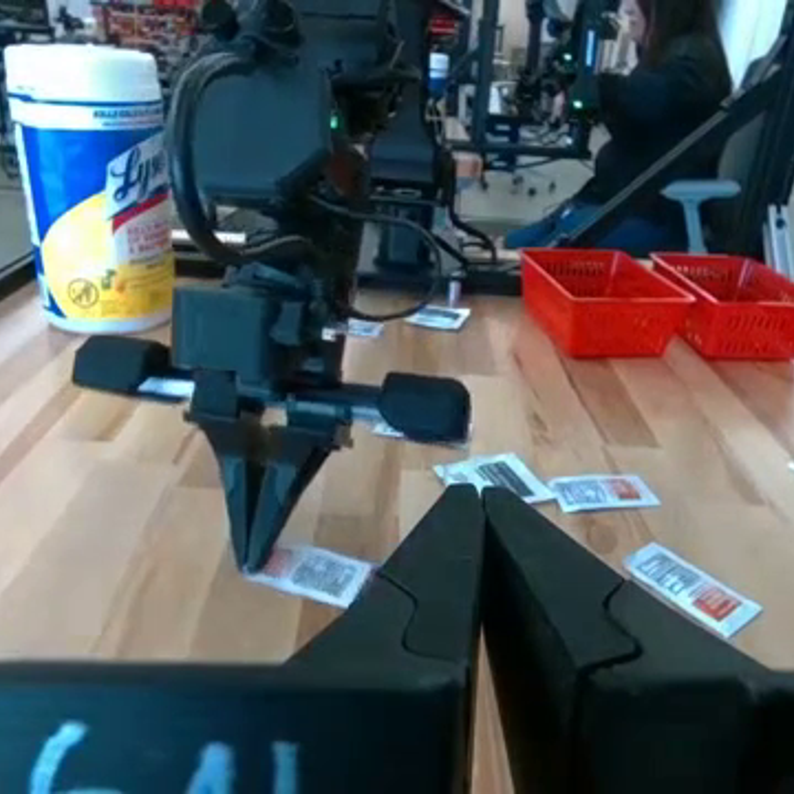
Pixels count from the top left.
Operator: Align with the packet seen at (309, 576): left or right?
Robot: left
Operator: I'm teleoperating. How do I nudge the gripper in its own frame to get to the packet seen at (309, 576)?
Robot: left 0.067 m, then down 0.141 m, then forward 0.200 m
